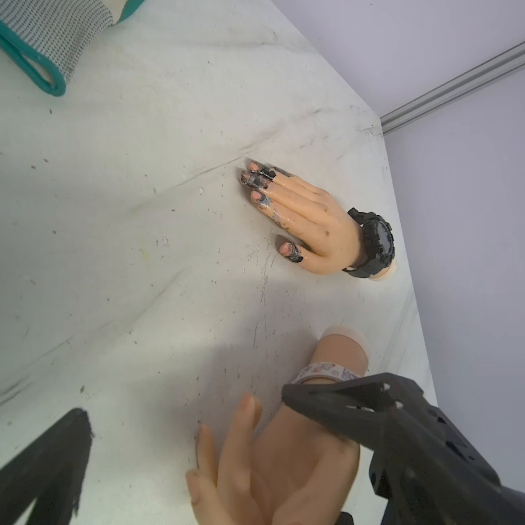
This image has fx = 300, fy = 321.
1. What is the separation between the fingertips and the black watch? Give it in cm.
28.0
